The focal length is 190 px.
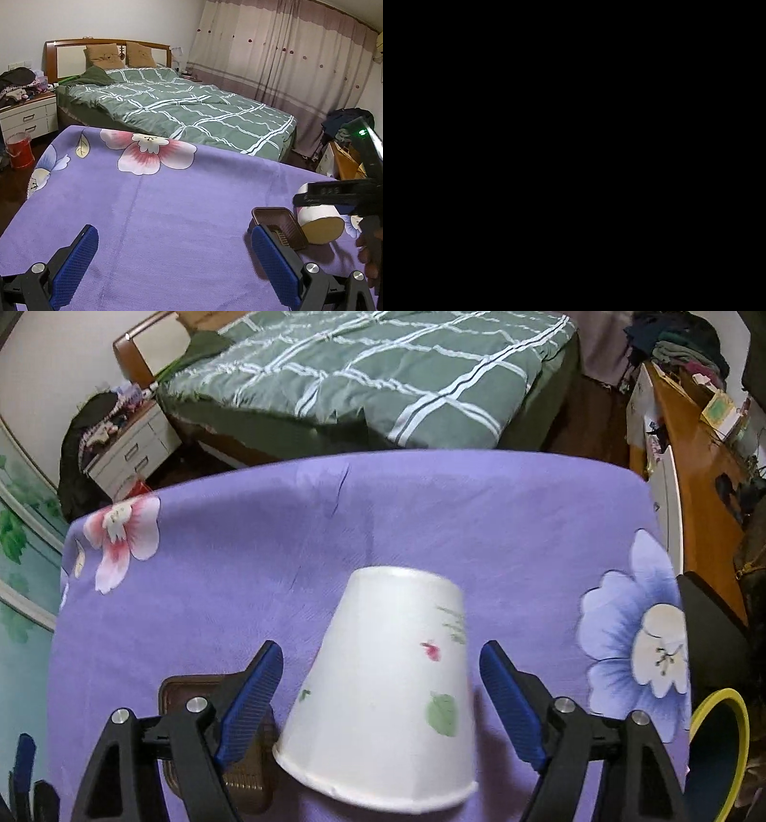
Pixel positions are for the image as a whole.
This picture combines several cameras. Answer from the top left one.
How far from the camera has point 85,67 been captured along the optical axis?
1801 mm

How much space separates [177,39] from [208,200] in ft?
10.906

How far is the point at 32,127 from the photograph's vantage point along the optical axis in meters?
1.301

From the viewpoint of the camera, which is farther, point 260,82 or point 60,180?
point 260,82

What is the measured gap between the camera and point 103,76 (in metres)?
1.580

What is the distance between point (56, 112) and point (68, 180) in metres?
1.711

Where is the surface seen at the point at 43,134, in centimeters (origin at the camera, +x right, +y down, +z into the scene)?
(-138.3, -24.5, 143.8)

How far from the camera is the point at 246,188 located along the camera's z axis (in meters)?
0.308

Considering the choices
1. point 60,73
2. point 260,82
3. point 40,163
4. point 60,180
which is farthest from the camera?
point 260,82

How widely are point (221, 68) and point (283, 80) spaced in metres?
1.081

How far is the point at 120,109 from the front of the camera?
1049mm

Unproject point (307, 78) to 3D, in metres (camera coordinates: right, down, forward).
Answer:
(1.761, -1.191, 2.395)

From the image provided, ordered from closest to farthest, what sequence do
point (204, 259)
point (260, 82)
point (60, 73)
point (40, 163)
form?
point (204, 259) < point (40, 163) < point (60, 73) < point (260, 82)

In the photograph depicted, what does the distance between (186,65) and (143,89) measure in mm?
2233

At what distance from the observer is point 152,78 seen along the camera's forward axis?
2.112 metres

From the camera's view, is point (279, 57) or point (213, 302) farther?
point (279, 57)

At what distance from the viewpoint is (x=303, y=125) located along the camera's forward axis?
8.460ft

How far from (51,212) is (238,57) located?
334.1cm

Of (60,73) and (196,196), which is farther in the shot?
(60,73)

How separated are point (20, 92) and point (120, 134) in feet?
5.294

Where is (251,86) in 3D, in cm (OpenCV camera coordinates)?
(98.6, -112.7, 291.9)

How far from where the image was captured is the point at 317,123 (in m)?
2.430

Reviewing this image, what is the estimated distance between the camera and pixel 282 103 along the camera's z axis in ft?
8.870
